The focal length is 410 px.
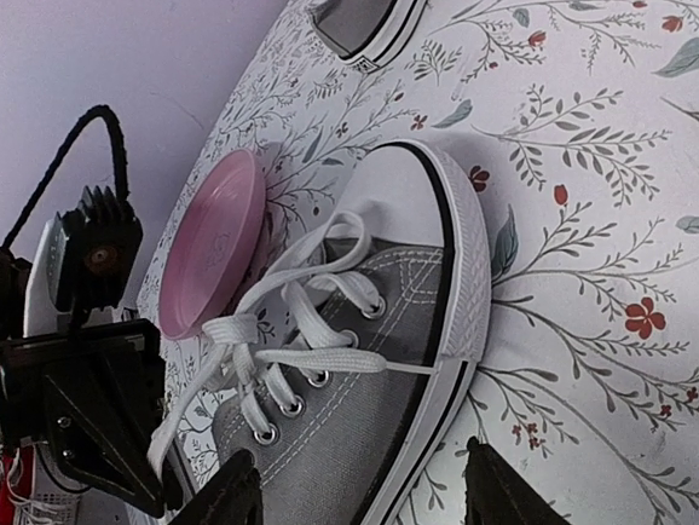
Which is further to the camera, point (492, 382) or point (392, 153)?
point (392, 153)

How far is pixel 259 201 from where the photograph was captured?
327mm

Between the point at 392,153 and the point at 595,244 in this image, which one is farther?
the point at 392,153

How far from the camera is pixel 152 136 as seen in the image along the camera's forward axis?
0.650 meters

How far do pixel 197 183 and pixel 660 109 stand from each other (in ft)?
1.877

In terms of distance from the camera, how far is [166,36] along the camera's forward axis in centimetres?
60.7

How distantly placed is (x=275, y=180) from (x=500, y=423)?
0.287 m

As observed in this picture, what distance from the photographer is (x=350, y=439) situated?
0.459 ft

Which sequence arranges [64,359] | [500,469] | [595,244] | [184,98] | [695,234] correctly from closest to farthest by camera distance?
[500,469] < [695,234] < [595,244] < [64,359] < [184,98]

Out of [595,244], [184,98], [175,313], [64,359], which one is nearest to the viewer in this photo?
[595,244]

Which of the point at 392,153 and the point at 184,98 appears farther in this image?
the point at 184,98

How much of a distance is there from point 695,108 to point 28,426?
0.335 meters

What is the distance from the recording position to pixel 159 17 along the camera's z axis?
1.928 feet

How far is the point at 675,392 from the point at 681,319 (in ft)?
0.077

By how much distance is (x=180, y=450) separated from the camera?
1.078 feet

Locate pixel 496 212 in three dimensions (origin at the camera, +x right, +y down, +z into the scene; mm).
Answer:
(65, -22, 175)

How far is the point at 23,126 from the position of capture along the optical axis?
517 millimetres

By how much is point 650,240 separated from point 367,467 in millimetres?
130

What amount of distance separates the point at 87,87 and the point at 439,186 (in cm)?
68.1

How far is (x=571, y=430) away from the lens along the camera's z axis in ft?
0.388

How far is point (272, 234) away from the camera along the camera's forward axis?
0.327 meters

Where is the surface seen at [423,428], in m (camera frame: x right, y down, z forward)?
(0.027, 0.062, 0.143)

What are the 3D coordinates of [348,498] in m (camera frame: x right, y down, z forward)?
(-0.001, 0.088, 0.137)
